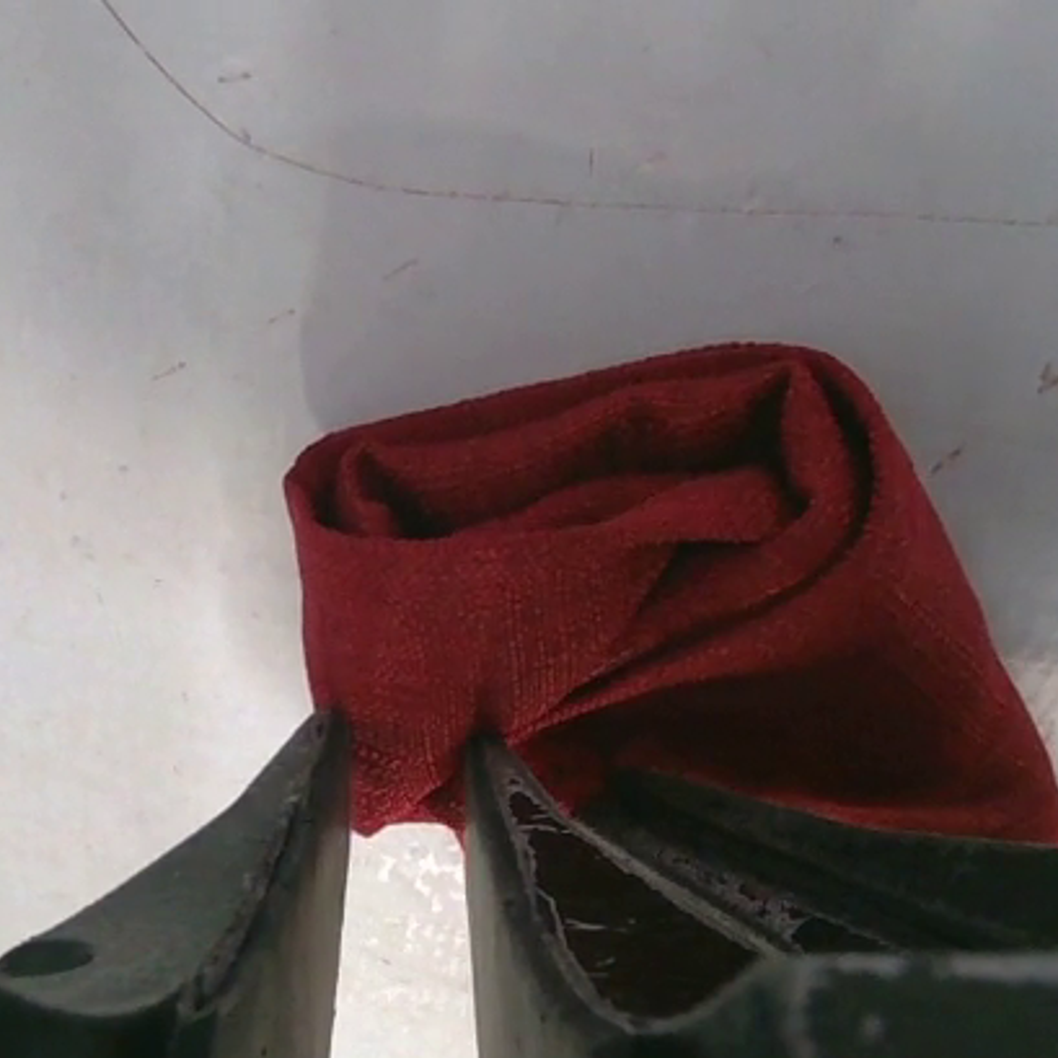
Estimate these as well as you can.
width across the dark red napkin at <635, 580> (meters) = 0.056
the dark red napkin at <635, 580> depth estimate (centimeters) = 13.0
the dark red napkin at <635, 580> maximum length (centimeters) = 8.2
